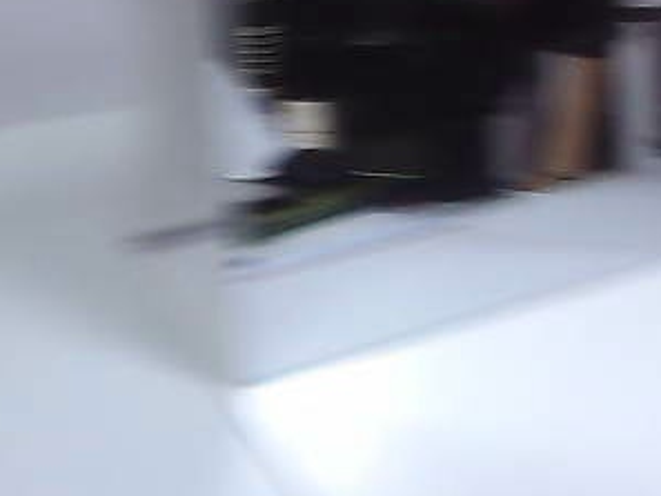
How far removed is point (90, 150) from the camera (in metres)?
0.49

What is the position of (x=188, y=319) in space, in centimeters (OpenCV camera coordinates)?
(-5.0, 2.5, 35.1)

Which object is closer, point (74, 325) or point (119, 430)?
point (119, 430)

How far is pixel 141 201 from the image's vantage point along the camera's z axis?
438mm

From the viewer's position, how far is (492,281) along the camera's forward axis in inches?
13.72

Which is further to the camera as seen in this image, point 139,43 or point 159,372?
point 139,43

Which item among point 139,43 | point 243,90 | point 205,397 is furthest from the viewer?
point 139,43

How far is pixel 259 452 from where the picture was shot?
0.29 meters

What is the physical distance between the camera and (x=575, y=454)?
0.953 ft

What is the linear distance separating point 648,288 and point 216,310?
0.548 ft

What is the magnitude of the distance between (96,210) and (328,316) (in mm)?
155

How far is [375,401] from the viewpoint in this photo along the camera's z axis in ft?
1.02

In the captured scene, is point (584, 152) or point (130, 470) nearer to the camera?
point (130, 470)

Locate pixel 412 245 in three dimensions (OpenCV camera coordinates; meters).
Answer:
(0.026, -0.001, 0.323)

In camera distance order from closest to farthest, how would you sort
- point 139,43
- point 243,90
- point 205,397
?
point 243,90
point 205,397
point 139,43

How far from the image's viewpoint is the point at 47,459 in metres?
0.28

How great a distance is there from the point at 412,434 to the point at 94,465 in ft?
0.30

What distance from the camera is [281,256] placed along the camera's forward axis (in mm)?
299

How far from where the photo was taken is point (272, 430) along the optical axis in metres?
0.30

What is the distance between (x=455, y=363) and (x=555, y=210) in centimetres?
6.5

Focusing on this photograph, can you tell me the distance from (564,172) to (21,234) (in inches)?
8.51

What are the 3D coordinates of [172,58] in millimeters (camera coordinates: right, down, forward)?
(-48, -58, 310)

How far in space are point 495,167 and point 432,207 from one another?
23 millimetres
